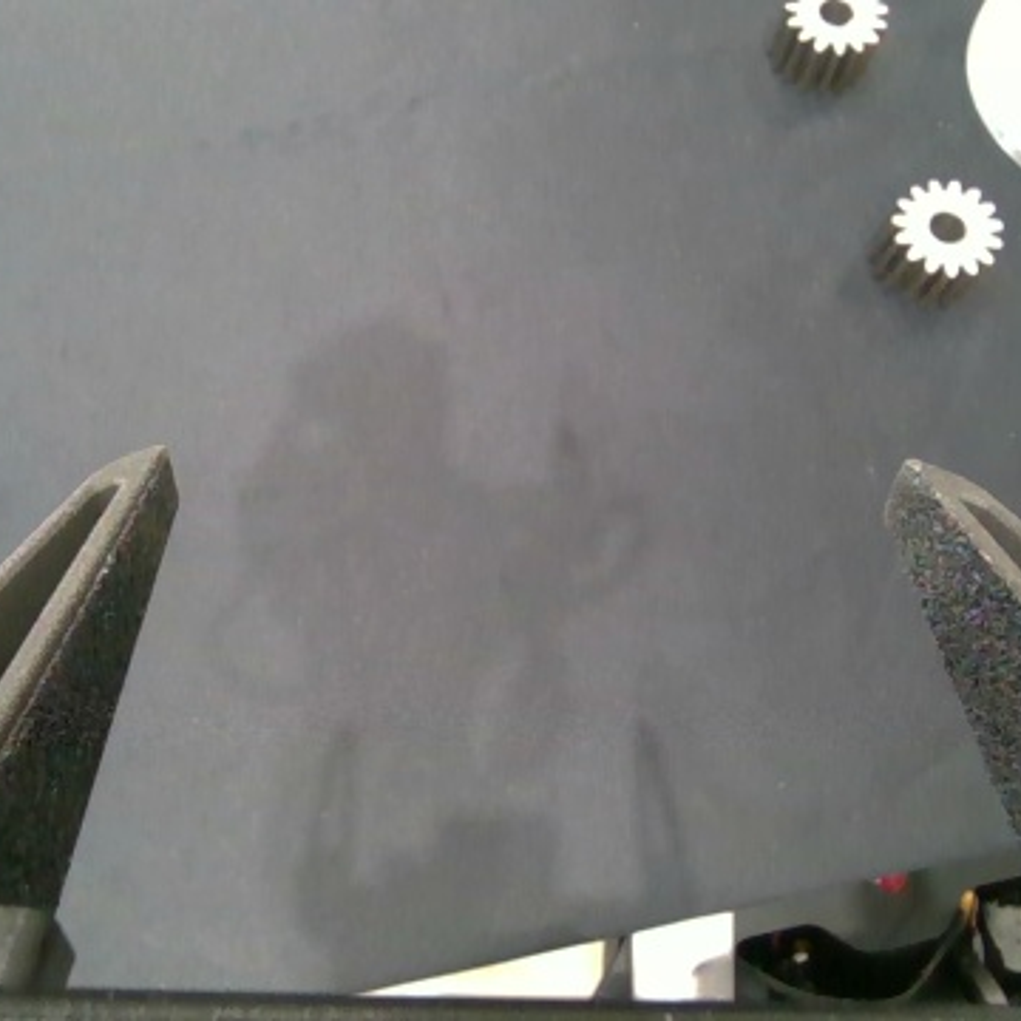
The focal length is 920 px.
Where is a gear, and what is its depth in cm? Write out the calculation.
Position in the image: (931, 253)
Opposite edges: (914, 296), (967, 189)
Size in the image = sqrt((967 - 914)^2 + (296 - 189)^2) = 119 px
True size ≈ 4.5 cm
Depth = focal length * true size / size in the image = 920 * 4.5 / 119 = 34.8 cm
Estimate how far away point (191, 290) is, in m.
0.379
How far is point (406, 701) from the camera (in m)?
0.335
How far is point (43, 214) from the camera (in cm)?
38.9
